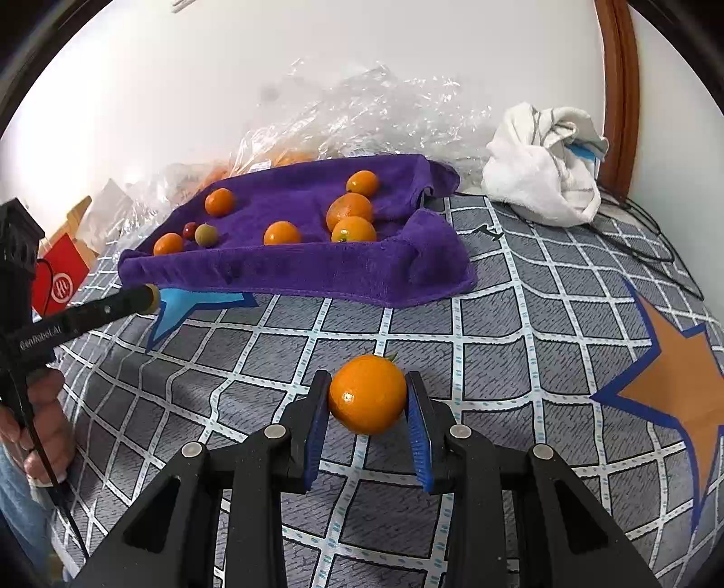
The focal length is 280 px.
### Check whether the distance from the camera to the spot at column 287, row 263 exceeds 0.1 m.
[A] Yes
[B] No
A

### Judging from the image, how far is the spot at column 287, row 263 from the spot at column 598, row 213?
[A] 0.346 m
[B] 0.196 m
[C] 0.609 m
A

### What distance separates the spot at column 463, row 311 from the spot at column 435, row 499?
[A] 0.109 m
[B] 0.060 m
A

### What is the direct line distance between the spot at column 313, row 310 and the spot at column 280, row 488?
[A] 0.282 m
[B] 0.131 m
B

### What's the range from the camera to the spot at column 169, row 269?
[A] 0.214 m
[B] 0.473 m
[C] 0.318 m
A

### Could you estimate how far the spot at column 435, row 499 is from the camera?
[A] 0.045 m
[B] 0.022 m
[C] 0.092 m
C

